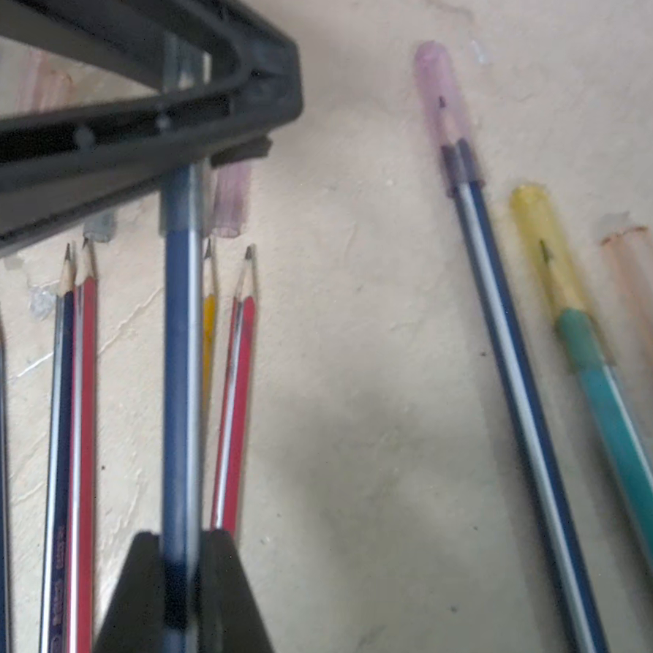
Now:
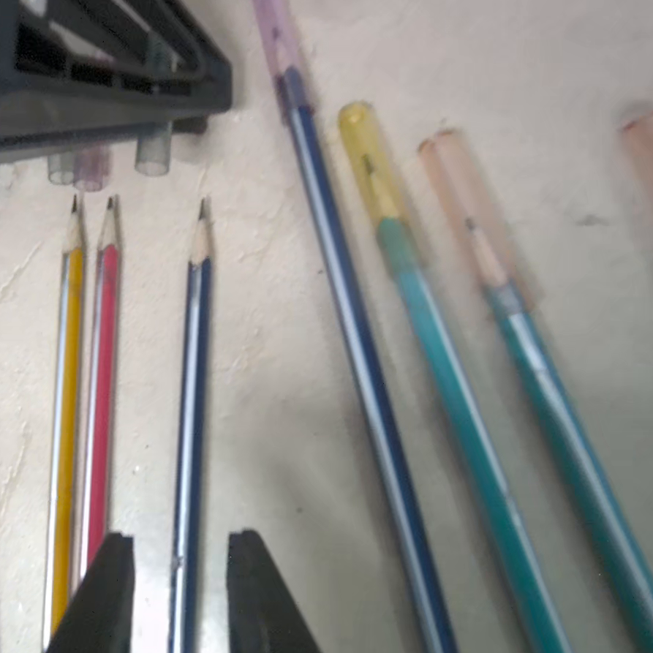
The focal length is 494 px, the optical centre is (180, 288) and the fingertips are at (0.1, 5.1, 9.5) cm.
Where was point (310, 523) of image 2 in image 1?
[466, 626]
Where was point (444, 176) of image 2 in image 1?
[636, 274]
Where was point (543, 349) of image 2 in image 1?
out of view
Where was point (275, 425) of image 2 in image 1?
[426, 512]
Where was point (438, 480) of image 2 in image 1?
[619, 599]
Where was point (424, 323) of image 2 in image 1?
[611, 426]
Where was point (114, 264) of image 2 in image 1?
[250, 316]
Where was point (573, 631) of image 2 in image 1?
out of view
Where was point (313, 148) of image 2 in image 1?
[485, 225]
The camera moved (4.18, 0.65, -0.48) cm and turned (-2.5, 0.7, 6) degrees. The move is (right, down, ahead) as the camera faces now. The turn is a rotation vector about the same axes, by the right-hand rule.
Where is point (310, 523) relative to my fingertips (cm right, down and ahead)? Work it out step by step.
Same point in image 1: (466, 626)
Lens distortion: small
With the camera's turn undone = (466, 626) rotated by (2.5, -0.7, -6) degrees = (482, 563)
Disparity in x = 482 - 310 = 172 px
Pixels from centre = 482 - 180 = 302 px
Depth = (focal length · move right - pixels from centre · move ahead) / disparity = (494 · 4.18 - 302 · (-0.48)) / 172 = (2064.92 - (-144.96)) / 172 = 2209.88 / 172 = 12.8 cm
Right of the camera ≈ 3.4 cm
Down from the camera ≈ 5.7 cm
From the fingertips = (right, down, depth) - fingertips = (3.4, 5.7, 12.8) - (0.1, 5.1, 9.5) = (3.3, 0.6, 3.3) cm
Would closing now pinch that exact spot? no
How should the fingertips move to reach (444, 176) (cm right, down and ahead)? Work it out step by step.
Same point in image 1: (636, 274)
Lens distortion: small
With the camera's turn undone = (636, 274) rotated by (2.5, -0.7, -6) degrees = (622, 206)
Disparity in x = 622 - 444 = 178 px
Pixels from centre = 622 - 180 = 442 px
Depth = (focal length · move right - pixels from centre · move ahead) / disparity = (494 · 4.18 - 442 · (-0.48)) / 178 = (2064.92 - (-212.16)) / 178 = 2277.08 / 178 = 12.8 cm
Right of the camera ≈ 6.9 cm
Down from the camera ≈ -2.7 cm
From the fingertips = (right, down, depth) - fingertips = (6.9, -2.7, 12.8) - (0.1, 5.1, 9.5) = (6.8, -7.8, 3.3) cm
Would closing now pinch that exact spot? no
